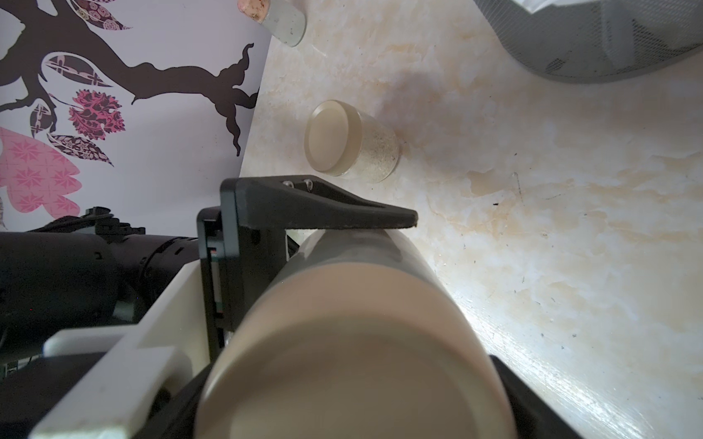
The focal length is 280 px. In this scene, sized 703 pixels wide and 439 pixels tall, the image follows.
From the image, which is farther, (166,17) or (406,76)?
(166,17)

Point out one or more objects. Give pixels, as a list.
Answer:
- lid (355, 386)
- jar (355, 254)

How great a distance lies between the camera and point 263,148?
24.87 inches

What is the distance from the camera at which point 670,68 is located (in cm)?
22.9

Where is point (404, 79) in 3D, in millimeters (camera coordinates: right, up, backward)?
(75, 187, -396)

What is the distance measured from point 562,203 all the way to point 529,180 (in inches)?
1.45

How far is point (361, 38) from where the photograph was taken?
0.451 m

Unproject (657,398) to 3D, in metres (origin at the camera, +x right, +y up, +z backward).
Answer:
(0.253, -0.138, -0.229)

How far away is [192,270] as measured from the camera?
0.435ft

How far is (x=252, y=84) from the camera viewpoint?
0.702 metres

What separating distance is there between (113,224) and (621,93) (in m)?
0.434

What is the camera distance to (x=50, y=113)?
0.489m

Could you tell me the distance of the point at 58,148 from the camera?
1.684 feet

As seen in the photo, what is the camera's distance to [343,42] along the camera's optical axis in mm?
477

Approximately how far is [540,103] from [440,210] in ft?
0.489

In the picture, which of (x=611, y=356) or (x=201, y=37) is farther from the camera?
(x=201, y=37)

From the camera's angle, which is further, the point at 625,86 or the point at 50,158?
the point at 50,158

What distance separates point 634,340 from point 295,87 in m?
0.592
